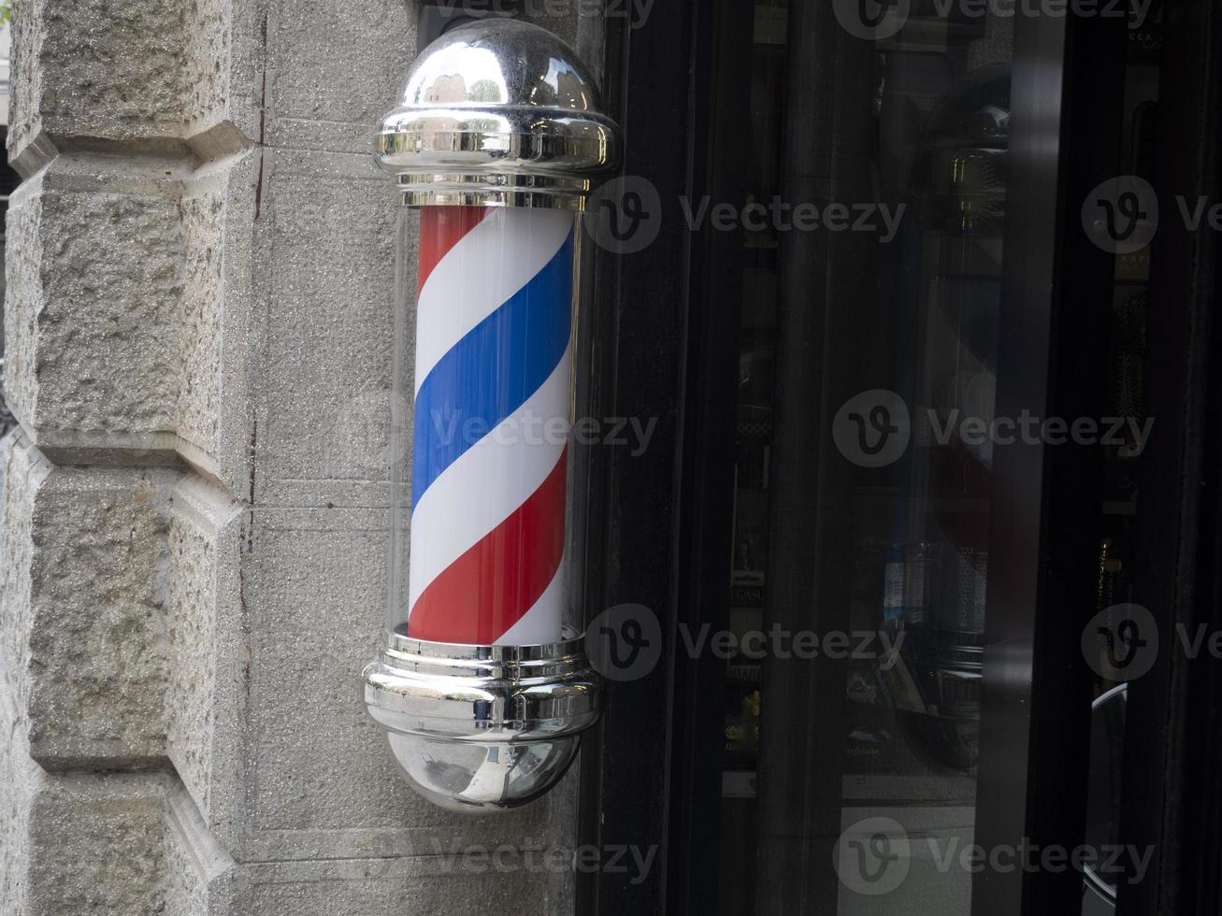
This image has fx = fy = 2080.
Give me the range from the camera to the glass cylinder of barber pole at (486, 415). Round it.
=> It's roughly 183 centimetres from the lens.
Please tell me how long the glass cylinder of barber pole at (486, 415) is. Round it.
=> Estimated 70 centimetres.
